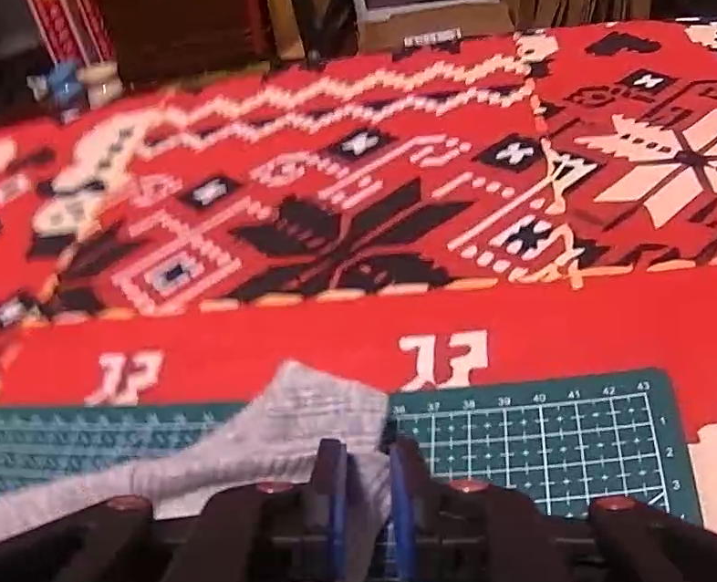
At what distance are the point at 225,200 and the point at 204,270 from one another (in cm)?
5.1

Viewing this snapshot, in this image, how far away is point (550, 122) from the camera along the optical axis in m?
0.31

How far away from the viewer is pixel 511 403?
196mm

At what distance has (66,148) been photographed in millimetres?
412

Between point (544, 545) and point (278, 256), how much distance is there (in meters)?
0.21

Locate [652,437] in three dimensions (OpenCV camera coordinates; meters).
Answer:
(0.083, 0.041, 0.175)

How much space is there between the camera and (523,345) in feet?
0.70

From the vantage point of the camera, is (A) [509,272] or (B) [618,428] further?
(A) [509,272]

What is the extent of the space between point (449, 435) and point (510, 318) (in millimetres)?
51

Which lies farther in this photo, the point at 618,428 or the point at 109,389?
the point at 109,389

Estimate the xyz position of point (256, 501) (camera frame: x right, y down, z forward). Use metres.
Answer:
(-0.014, 0.028, 0.088)

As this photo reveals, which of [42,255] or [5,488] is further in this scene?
[42,255]

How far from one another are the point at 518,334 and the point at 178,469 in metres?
0.12

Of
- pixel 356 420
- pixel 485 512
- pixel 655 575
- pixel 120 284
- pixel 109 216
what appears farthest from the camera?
pixel 109 216

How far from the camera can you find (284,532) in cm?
8.8

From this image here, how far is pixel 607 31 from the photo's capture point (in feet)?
1.22

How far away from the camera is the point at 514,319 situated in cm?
22.3

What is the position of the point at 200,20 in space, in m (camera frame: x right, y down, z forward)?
(-0.431, -0.734, 1.705)

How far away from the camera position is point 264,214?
30.1cm

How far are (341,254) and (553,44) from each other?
8.17 inches

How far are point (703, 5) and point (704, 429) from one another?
1558mm

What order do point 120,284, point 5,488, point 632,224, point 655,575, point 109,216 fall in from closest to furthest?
point 655,575 < point 5,488 < point 632,224 < point 120,284 < point 109,216

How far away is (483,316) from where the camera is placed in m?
0.23
